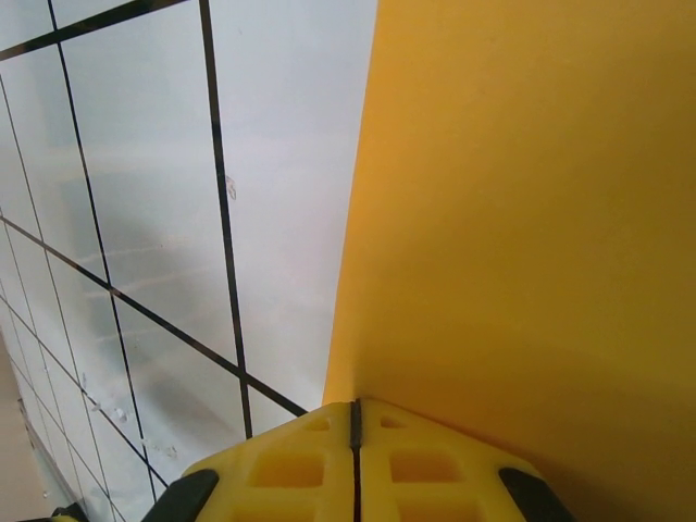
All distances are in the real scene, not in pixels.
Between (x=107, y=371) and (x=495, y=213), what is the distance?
0.24m

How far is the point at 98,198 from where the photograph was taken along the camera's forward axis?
0.17 meters

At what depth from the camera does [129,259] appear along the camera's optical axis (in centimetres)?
16.5

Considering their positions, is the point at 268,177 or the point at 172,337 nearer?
the point at 268,177

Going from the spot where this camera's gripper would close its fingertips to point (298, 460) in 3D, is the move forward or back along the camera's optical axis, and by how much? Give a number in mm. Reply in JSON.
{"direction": "back", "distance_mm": 23}

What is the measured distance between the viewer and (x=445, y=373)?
0.250 feet

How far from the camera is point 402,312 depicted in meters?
0.08

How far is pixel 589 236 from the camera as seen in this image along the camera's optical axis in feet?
0.18

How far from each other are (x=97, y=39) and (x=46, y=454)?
22.36 inches

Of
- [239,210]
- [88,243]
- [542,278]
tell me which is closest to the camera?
[542,278]

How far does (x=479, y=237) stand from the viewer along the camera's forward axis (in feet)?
0.21

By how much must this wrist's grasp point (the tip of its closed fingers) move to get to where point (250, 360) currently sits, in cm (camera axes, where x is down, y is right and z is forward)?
(-0.7, -3.0, 2.9)

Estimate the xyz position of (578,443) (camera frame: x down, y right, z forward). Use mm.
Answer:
(26, 34, 63)

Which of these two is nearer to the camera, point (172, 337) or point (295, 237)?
point (295, 237)

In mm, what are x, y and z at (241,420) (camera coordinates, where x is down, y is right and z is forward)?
(49, -34, 136)

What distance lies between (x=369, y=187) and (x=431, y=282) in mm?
20

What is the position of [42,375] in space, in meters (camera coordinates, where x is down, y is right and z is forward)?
(0.100, -0.277, 0.386)

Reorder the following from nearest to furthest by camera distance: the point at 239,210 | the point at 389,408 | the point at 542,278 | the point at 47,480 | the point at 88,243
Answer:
the point at 542,278, the point at 389,408, the point at 239,210, the point at 88,243, the point at 47,480

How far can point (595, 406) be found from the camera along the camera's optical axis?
0.06 meters

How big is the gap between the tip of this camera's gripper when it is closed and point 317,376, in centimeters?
1.6

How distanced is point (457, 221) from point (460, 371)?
2.6 cm

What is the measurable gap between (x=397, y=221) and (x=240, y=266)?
0.174ft

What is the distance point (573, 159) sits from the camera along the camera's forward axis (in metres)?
0.05

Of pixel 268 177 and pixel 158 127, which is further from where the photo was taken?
pixel 158 127

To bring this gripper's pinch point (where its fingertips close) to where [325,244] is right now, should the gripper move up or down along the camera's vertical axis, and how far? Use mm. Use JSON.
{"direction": "up", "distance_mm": 39}

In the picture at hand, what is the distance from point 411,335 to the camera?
0.08 m

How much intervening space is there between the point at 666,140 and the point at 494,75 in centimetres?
2.2
